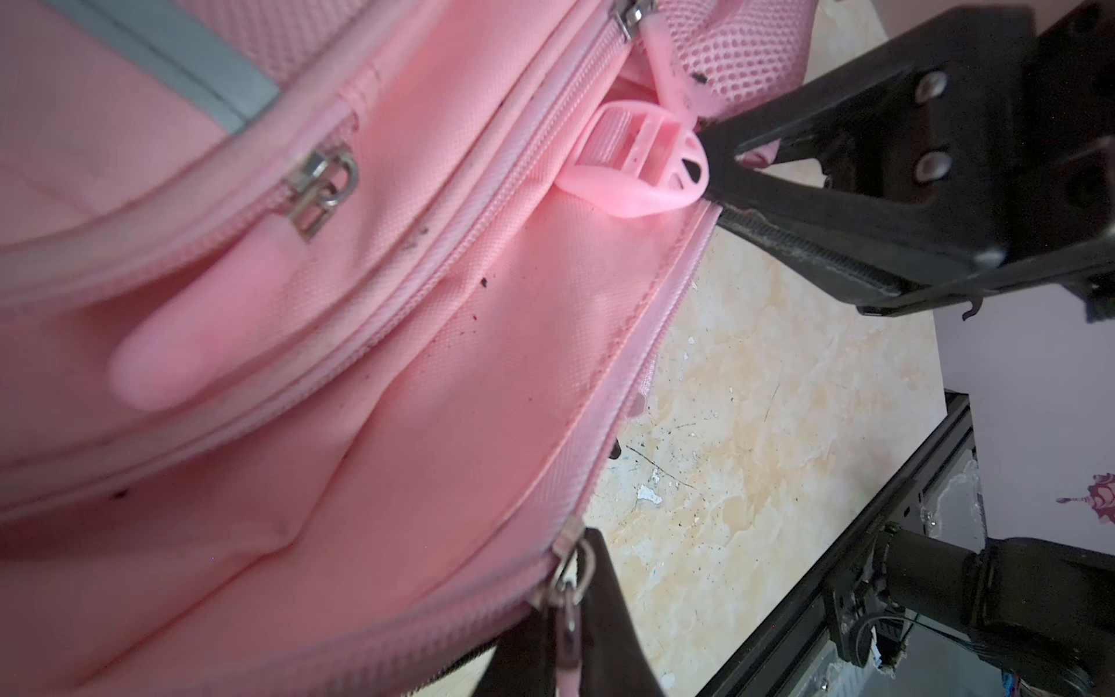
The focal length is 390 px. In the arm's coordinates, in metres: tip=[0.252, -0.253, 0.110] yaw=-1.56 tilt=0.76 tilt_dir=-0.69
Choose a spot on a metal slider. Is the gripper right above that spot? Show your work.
Metal slider: at (566, 565)
Spot straight below the gripper: (449, 470)
Gap right in the picture: about -0.010 m (as if seen from straight overhead; perspective puts the point's pixel right of the landing spot)
Gap up in the picture: about 0.007 m (as if seen from straight overhead; perspective puts the point's pixel below the landing spot)
Picture right, in the arm's axes = (cos(yaw), sin(yaw)) = (cos(-1.56), sin(-1.56)) = (0.011, -1.000)
Picture up, in the arm's axes = (-sin(yaw), cos(yaw)) = (1.000, 0.011)
Move = gap right * picture right + gap up * picture up = -0.010 * (0.011, -1.000) + 0.007 * (1.000, 0.011) = (0.007, 0.010) m
New position = tip + move = (0.252, -0.253) + (0.007, 0.010) = (0.259, -0.243) m
Distance to move = sqrt(0.007^2 + 0.010^2) = 0.012 m
Lined up (within 0.02 m)? 0.012 < 0.02, so yes
